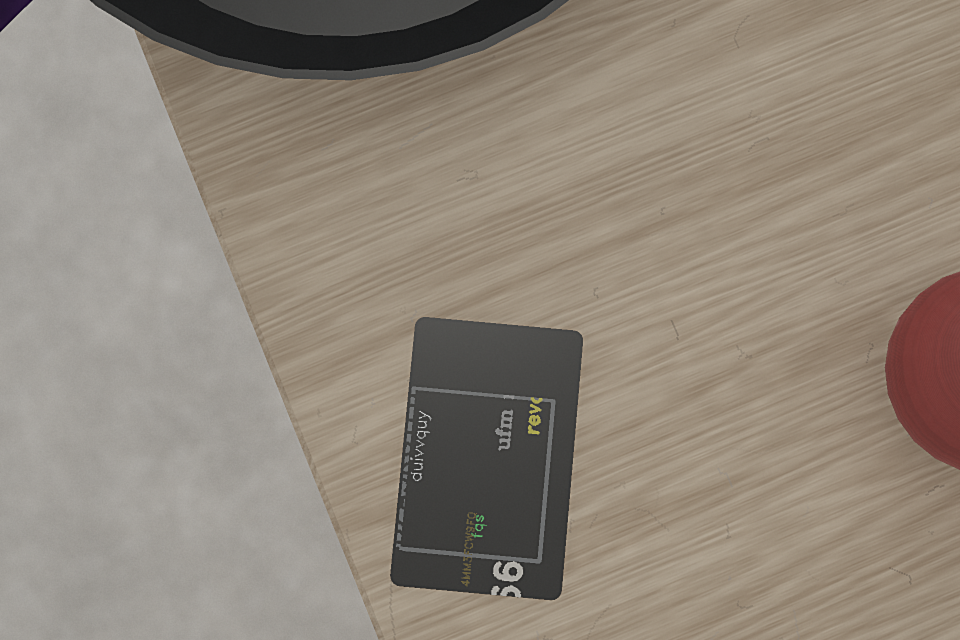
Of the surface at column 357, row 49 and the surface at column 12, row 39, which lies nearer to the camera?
Measured from the camera, the closer of the surface at column 357, row 49 and the surface at column 12, row 39 is the surface at column 357, row 49.
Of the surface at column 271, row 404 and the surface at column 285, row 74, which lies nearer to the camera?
Measured from the camera, the closer of the surface at column 271, row 404 and the surface at column 285, row 74 is the surface at column 285, row 74.
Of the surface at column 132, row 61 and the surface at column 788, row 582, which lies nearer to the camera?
Measured from the camera, the closer of the surface at column 132, row 61 and the surface at column 788, row 582 is the surface at column 788, row 582.
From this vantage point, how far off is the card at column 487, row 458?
The camera is separated from the card at column 487, row 458 by 69.8 centimetres.
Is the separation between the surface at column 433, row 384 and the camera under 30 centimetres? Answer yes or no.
No
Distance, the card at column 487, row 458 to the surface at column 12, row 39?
Going straight from the card at column 487, row 458 to the surface at column 12, row 39 covers 102.9 centimetres.
